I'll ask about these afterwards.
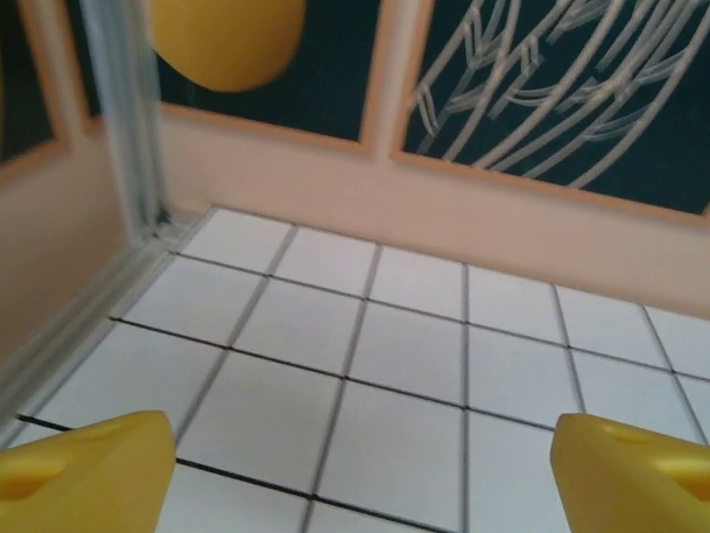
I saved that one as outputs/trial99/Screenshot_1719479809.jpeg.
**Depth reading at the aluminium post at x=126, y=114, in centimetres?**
About 46.7 cm

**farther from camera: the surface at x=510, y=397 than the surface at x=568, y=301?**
No

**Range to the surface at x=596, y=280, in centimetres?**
About 51.4 cm

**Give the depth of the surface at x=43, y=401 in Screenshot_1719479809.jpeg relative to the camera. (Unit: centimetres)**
About 32.2 cm

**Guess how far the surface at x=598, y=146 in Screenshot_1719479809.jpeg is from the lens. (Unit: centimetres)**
About 43.2 cm

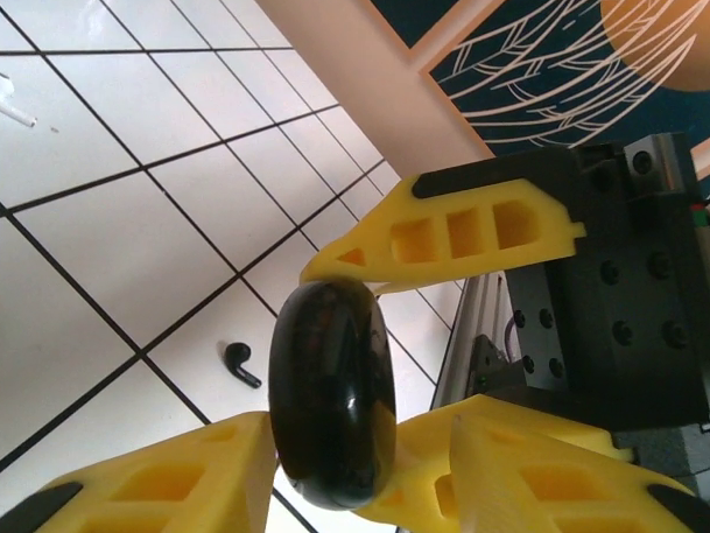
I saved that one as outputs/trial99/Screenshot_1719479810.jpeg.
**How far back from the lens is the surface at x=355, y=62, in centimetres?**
About 68.7 cm

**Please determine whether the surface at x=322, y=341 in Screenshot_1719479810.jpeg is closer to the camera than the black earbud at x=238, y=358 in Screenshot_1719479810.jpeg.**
Yes

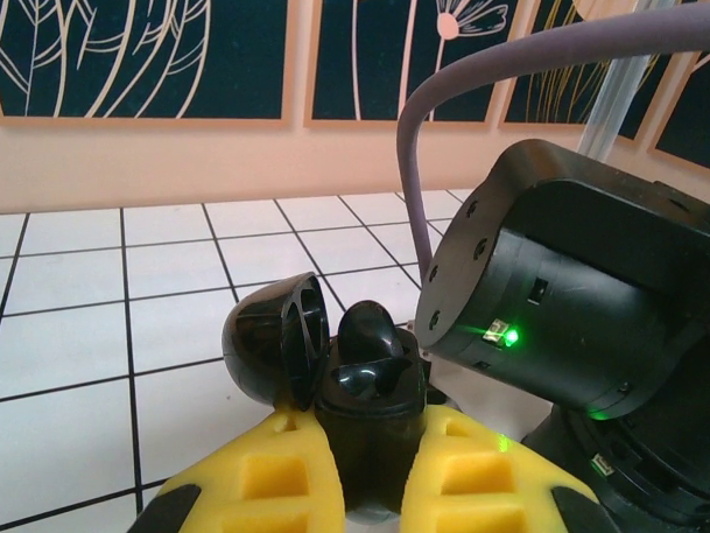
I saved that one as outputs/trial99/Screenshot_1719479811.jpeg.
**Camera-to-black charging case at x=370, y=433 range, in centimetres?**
About 8.0 cm

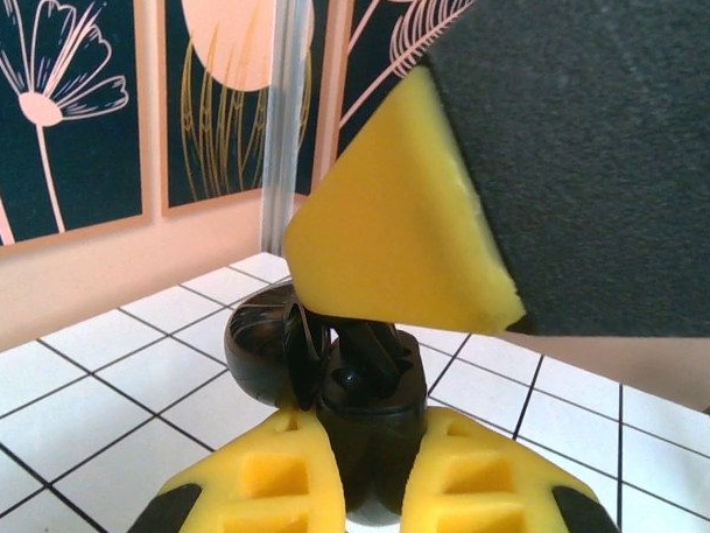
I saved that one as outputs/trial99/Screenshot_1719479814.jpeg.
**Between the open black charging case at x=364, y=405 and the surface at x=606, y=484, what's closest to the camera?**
The open black charging case at x=364, y=405

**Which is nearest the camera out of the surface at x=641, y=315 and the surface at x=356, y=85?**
The surface at x=641, y=315

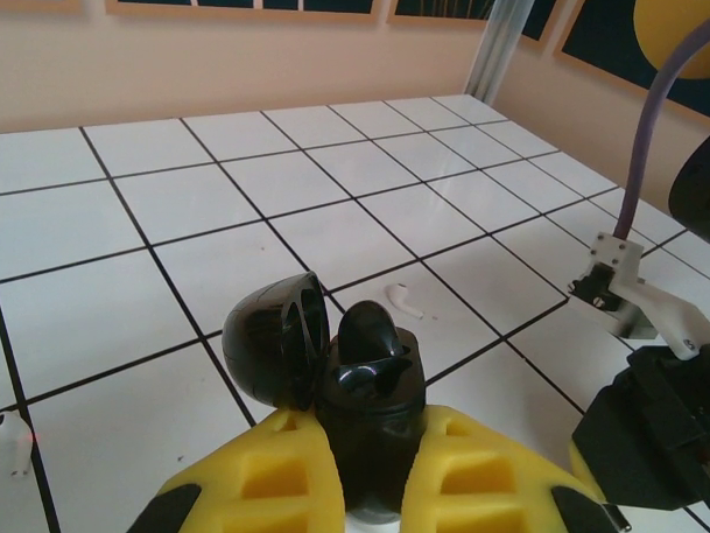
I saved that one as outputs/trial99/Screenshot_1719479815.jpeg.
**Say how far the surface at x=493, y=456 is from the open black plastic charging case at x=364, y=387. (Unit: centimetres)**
About 2.6 cm

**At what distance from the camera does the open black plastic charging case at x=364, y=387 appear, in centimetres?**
About 8.6 cm

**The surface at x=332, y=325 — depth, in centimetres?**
About 33.2 cm

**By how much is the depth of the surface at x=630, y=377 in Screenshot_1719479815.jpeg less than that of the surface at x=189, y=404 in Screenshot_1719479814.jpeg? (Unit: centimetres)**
22.4 cm

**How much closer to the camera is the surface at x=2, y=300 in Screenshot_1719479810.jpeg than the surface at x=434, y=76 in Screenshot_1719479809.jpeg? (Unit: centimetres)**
20.9 cm

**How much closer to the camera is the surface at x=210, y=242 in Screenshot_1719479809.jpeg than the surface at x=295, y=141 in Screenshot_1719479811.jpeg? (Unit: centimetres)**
15.3 cm

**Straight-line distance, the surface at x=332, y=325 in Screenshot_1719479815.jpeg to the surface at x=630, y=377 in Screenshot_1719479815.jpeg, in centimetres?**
About 18.6 cm

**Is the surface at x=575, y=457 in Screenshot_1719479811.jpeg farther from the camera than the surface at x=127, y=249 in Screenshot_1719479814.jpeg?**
No

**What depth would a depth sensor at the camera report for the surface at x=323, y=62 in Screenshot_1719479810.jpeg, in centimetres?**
About 69.9 cm

